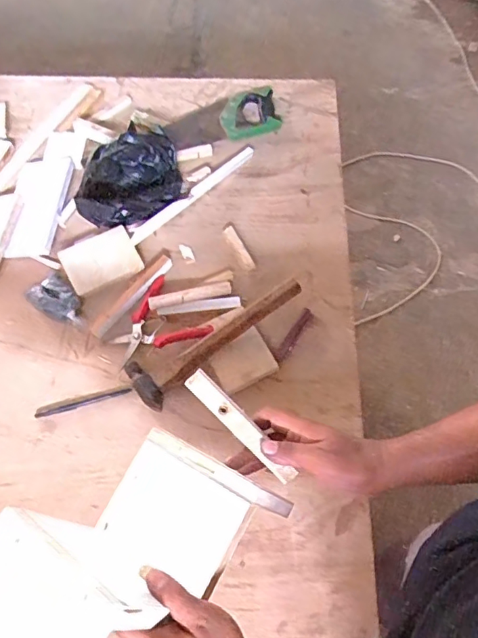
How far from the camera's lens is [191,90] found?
3.495 feet

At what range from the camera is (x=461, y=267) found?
65.82 inches

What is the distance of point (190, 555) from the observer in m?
0.469

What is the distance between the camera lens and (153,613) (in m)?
0.411

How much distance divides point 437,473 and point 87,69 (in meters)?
2.672

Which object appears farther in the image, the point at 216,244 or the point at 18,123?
the point at 18,123

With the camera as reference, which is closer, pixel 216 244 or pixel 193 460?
pixel 193 460

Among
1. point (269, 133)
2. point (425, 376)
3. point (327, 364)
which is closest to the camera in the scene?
point (327, 364)

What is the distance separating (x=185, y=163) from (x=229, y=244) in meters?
0.224

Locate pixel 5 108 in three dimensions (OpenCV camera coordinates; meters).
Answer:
(-0.489, -0.442, 1.045)

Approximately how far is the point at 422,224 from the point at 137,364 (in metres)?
1.312

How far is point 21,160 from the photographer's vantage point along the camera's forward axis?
3.192 feet

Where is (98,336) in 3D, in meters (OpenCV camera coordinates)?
(-0.230, 0.029, 0.816)

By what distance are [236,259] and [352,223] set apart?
99.1 centimetres

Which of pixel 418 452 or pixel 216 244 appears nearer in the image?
pixel 418 452

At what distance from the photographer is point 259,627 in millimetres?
629

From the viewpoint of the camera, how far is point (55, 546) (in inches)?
15.49

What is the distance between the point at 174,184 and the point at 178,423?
448 mm

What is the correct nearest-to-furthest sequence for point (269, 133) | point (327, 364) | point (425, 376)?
point (327, 364) → point (269, 133) → point (425, 376)

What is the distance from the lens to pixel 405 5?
7.504ft

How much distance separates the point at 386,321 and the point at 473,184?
2.058 ft

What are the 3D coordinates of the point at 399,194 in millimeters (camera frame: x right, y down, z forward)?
(574, -443, 1779)

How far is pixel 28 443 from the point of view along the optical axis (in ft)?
2.430
